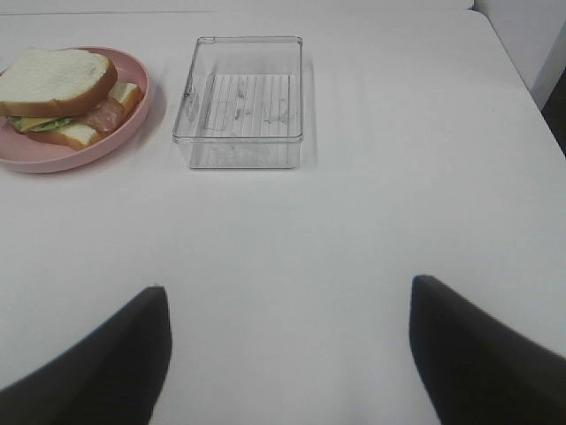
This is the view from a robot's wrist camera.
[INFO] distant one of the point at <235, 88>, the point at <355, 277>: The point at <235, 88>.
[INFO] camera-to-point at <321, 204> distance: 438 mm.
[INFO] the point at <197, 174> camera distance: 468 mm.
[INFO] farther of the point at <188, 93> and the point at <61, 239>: The point at <188, 93>.
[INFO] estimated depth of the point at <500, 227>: 415 mm.
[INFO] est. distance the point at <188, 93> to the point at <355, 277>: 277 mm.
